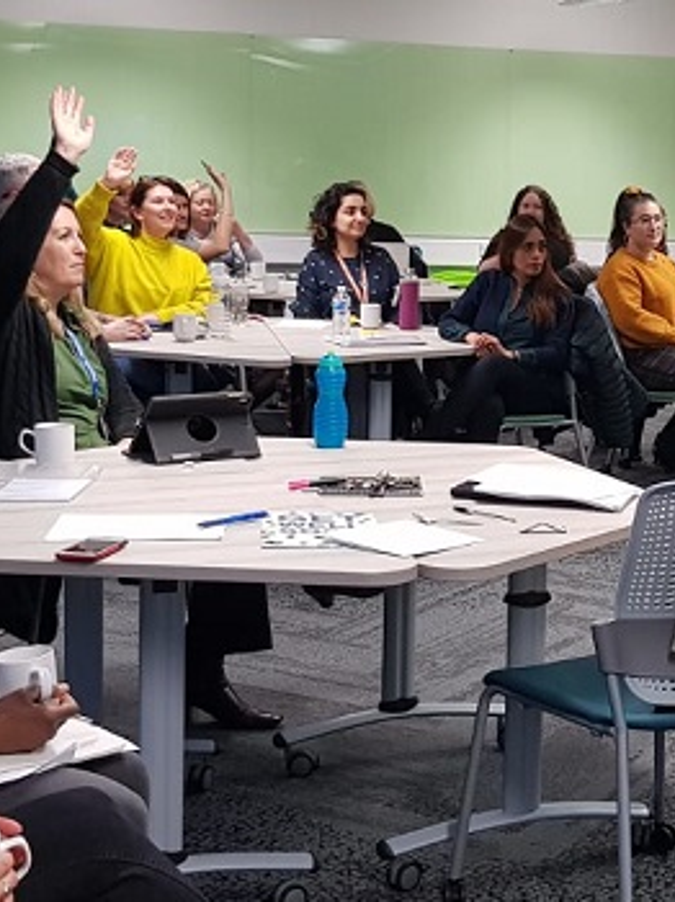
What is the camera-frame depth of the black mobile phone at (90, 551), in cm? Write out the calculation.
Opposite edges: (54, 554), (124, 549)
Physical span across the line of sight ~ 11.2 cm
Apparent span = sqrt((124 - 54)**2 + (554 - 549)**2) = 70 px
Focal length ~ 1700 px
Distance from the camera = focal length * physical span / apparent span = 1700 * 11.2 / 70 = 272.0 cm
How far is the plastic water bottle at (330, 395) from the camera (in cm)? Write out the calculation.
Opposite edges: (330, 352), (330, 449)
Physical span across the line of sight ~ 21.8 cm
Apparent span = 449 - 352 = 97 px
Distance from the camera = focal length * physical span / apparent span = 1700 * 21.8 / 97 = 382.1 cm
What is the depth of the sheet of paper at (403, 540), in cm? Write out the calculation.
Opposite edges: (327, 538), (478, 538)
Physical span across the line of sight ~ 25.5 cm
Apparent span = 478 - 327 = 151 px
Distance from the camera = focal length * physical span / apparent span = 1700 * 25.5 / 151 = 287.1 cm
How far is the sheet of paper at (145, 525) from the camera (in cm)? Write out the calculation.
Opposite edges: (50, 528), (224, 528)
Physical span across the line of sight ~ 29.7 cm
Apparent span = 224 - 50 = 174 px
Distance from the camera = focal length * physical span / apparent span = 1700 * 29.7 / 174 = 290.2 cm
